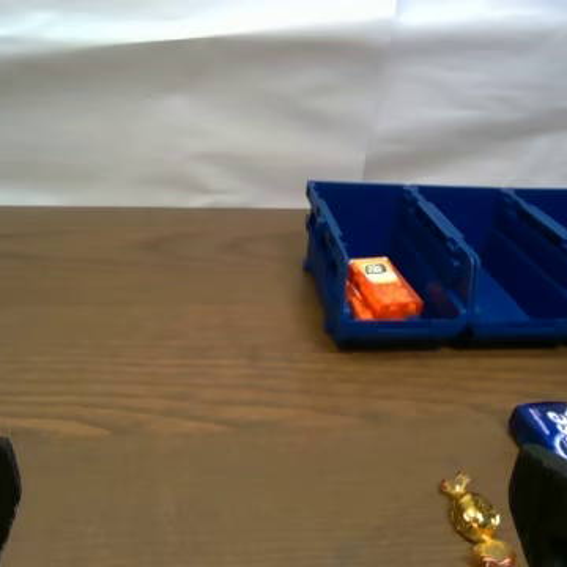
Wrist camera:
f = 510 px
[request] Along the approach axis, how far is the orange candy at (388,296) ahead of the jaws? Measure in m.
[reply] 0.278 metres
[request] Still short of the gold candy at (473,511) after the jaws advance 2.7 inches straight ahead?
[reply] yes
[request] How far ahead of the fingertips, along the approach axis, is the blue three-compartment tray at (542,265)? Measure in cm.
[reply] 34.4 centimetres
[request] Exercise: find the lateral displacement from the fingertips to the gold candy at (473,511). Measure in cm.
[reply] 11.1 centimetres right
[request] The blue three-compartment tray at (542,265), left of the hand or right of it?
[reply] right
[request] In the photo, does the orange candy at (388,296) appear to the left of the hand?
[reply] no
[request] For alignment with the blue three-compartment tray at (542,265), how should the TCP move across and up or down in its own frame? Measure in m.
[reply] 0.227 metres right; 0.107 metres down
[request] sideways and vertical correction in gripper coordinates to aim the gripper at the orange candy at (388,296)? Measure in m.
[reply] 0.084 metres right; 0.107 metres down
